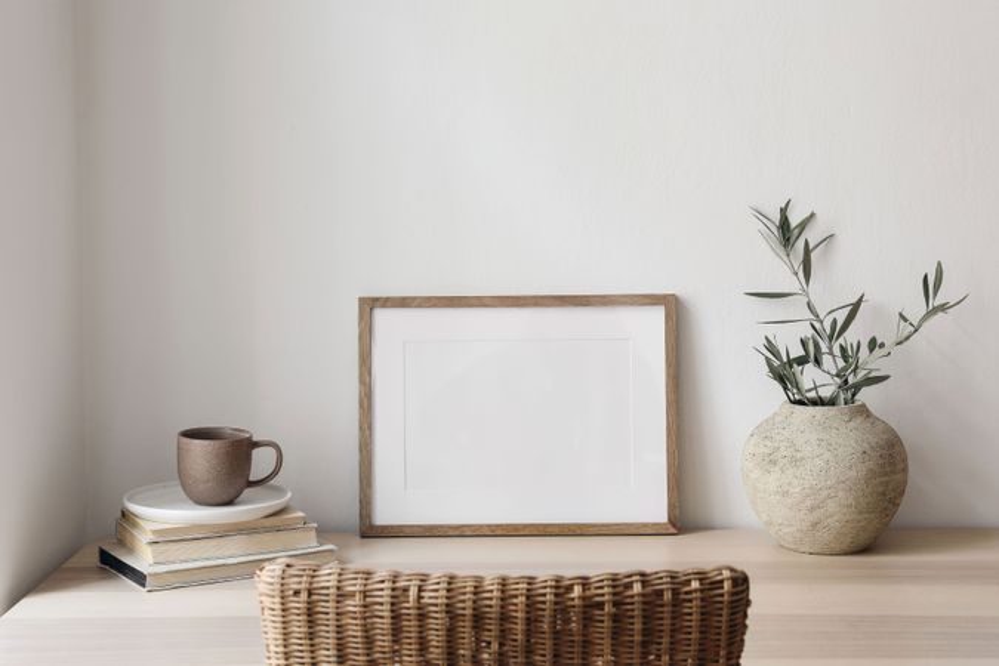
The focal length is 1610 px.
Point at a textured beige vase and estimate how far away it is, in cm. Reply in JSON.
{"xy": [825, 477], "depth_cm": 182.7}
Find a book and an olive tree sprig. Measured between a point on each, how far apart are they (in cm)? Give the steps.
Book: pixel (199, 569), depth: about 175.9 cm
Olive tree sprig: pixel (826, 327), depth: about 197.7 cm
Difference across the image: about 77.7 cm
Depth difference = 197.7 - 175.9 = 21.8 cm
Total distance = sqrt(difference across the image^2 + depth difference^2) = sqrt(77.7^2 + 21.8^2) = 80.7 cm
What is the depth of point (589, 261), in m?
1.974
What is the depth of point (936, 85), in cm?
196.5
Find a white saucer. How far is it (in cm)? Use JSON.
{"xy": [199, 514], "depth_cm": 177.8}
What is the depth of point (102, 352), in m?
1.963
